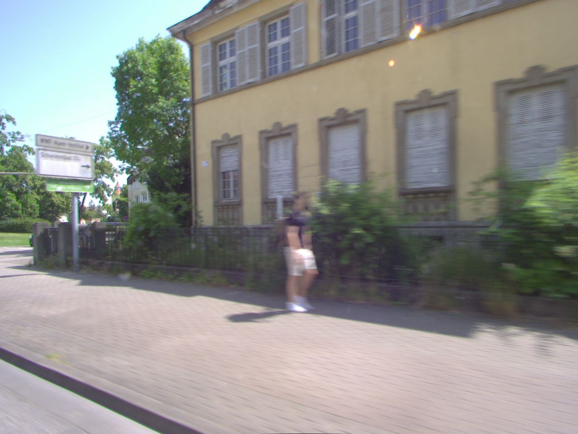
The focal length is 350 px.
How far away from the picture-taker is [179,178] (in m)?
22.0

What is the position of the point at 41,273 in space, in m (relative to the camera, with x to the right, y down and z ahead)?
(-7.20, 1.59, 10.58)

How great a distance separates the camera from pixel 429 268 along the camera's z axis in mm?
6369

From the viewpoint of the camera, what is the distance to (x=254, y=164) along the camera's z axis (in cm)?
1256

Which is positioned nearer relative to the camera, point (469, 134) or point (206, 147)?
point (469, 134)

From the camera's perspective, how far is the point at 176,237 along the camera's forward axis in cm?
948

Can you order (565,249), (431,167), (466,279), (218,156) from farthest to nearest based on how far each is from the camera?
(218,156) > (431,167) > (466,279) > (565,249)

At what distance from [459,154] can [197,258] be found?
702 cm

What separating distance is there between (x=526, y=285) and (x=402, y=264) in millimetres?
1939

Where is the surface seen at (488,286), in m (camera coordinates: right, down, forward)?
(2.88, 0.97, 5.00)

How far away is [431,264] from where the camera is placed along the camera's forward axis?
612cm

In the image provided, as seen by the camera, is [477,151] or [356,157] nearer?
[477,151]

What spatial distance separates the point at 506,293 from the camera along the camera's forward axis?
16.6 feet

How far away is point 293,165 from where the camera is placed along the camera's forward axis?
37.8 ft

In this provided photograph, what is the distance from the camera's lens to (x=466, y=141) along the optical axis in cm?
851

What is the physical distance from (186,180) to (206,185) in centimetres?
956

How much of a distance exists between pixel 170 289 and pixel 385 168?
623cm

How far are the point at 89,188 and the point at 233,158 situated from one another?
481cm

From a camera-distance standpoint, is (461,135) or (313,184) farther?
(313,184)

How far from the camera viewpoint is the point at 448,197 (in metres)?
8.82

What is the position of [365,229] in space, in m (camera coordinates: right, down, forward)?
(1.36, 0.21, 6.25)

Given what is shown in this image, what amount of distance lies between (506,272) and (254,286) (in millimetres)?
4583

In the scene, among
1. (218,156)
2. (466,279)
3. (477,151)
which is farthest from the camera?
(218,156)
